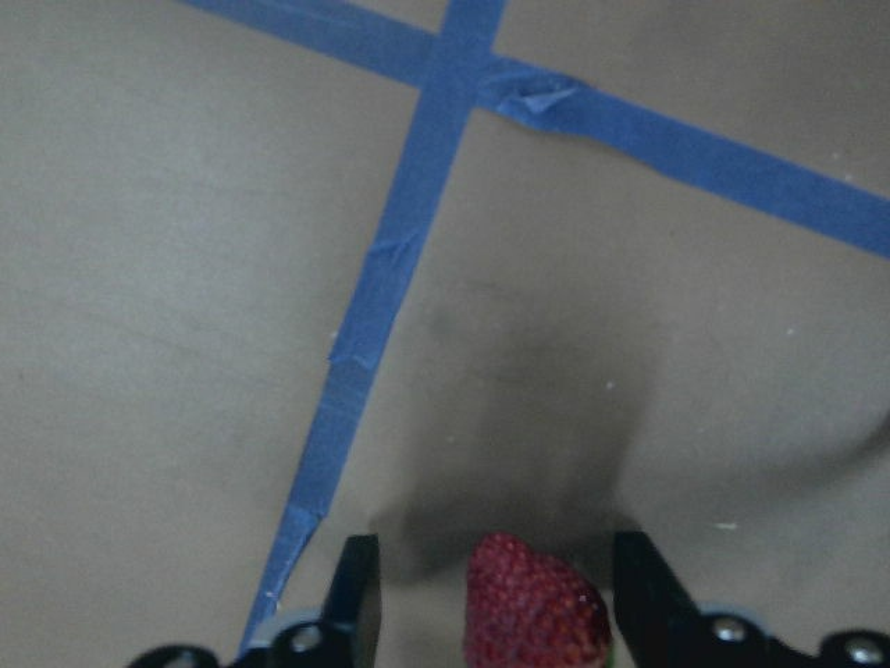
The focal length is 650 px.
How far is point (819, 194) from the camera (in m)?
0.122
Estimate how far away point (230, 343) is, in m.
0.141
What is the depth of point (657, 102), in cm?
12.0
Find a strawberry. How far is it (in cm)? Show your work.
Position in the image: (536, 615)
Edge pixels: (467, 600), (602, 600)
Size in the image = 602 - 467 = 135 px
Physical size: about 2.8 cm
Depth = focal length * physical size / size in the image = 650 * 2.8 / 135 = 13.5 cm
